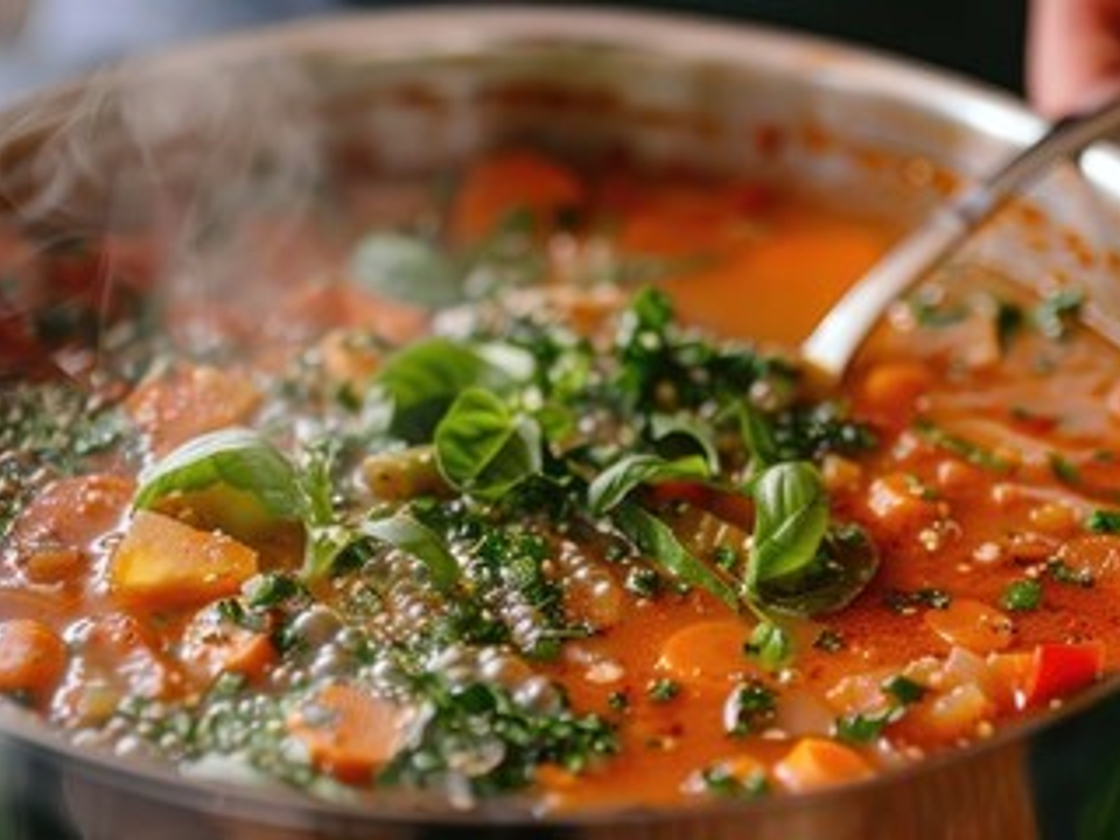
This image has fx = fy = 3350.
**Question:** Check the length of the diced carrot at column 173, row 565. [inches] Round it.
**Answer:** 1

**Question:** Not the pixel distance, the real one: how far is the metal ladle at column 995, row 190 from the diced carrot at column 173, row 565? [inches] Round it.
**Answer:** 7

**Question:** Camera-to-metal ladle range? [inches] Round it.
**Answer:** 24

